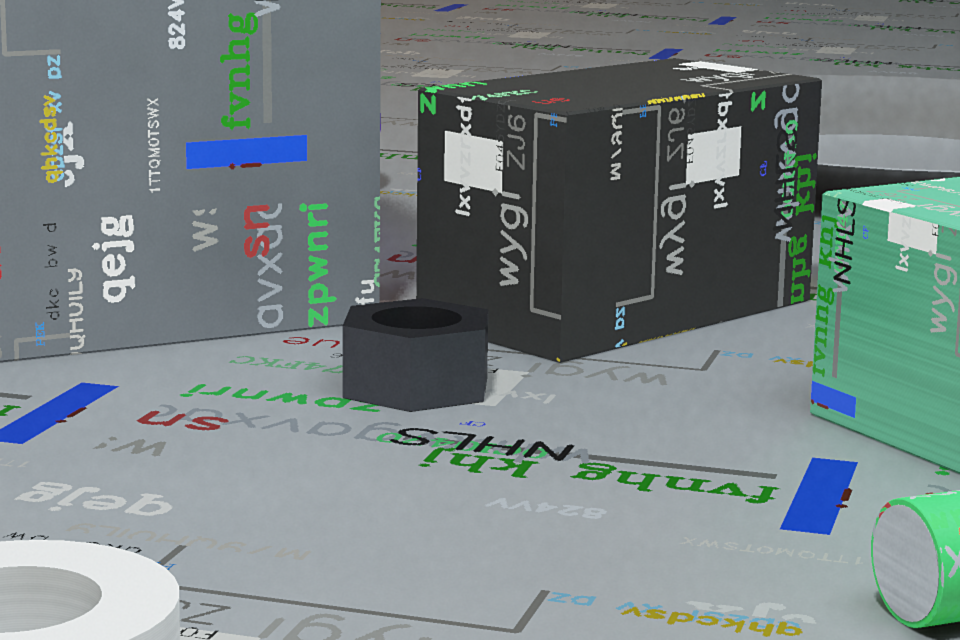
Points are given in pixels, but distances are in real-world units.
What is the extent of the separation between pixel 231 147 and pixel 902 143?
1.454ft

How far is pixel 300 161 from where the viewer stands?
0.627 meters

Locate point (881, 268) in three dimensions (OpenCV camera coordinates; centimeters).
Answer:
(10.1, -1.3, 53.2)

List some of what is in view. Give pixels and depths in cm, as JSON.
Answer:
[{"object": "nut", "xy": [415, 354], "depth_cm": 55.6}]

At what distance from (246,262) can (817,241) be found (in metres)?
0.246

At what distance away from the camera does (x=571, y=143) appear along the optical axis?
59.4 centimetres

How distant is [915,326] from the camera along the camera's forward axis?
1.716 feet

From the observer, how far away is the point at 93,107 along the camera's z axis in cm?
59.4

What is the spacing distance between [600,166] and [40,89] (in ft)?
0.523

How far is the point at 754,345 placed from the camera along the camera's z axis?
2.073ft

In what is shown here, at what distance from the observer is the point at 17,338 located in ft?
1.968

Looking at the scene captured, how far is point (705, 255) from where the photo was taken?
645 millimetres

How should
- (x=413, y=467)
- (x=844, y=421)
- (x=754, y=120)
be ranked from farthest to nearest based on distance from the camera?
(x=754, y=120)
(x=844, y=421)
(x=413, y=467)

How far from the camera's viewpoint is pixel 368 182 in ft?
2.094

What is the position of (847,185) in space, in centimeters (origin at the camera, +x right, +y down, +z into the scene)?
(14.4, -5.3, 82.2)

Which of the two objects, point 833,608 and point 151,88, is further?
point 151,88

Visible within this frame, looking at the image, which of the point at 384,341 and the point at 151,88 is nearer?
the point at 384,341

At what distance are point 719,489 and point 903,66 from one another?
0.811 m
